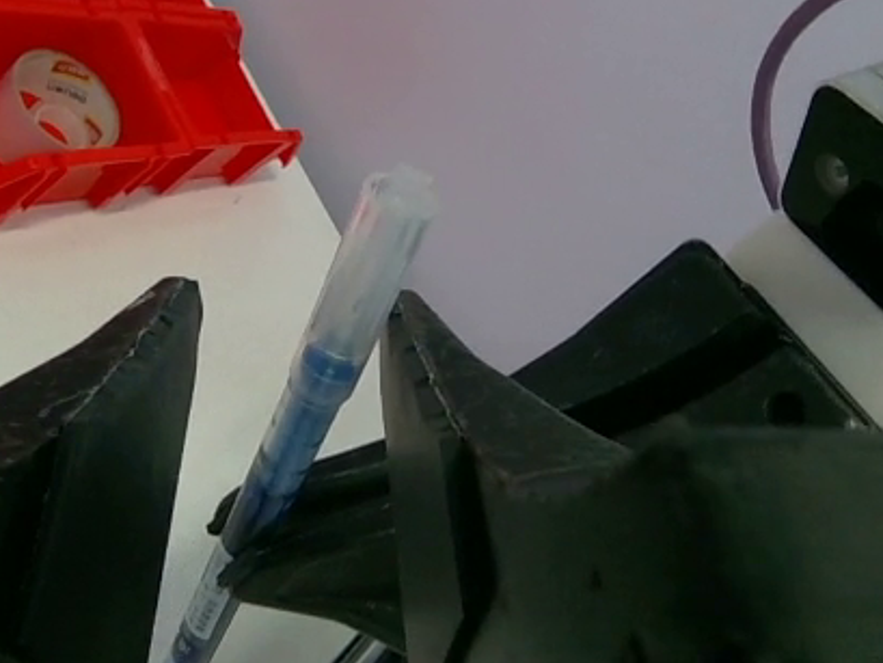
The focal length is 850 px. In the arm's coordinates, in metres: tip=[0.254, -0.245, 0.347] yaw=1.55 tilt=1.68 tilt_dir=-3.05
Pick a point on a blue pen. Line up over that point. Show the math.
Blue pen: pixel (383, 238)
Going straight down, the gripper lands: left of the picture
Offset right in the picture ≈ -0.006 m, after correcting for the viewing angle (in raw pixels, the point is right of the landing spot)
Offset up in the picture ≈ -0.009 m
Picture right, in the arm's axes = (cos(yaw), sin(yaw)) = (cos(1.55), sin(1.55)) = (0.021, 1.000)
Picture up, in the arm's axes = (-sin(yaw), cos(yaw)) = (-1.000, 0.021)
Move = offset right · picture right + offset up · picture up = -0.006 · (0.021, 1.000) + (-0.009) · (-1.000, 0.021) = (0.009, -0.006) m
Goal = tip + move = (0.254, -0.245) + (0.009, -0.006) = (0.263, -0.251) m
Length of the move = √(0.009² + (-0.006)²) = 0.011 m
Lined up to begin with (within 0.02 m)? 0.011 < 0.02, so yes
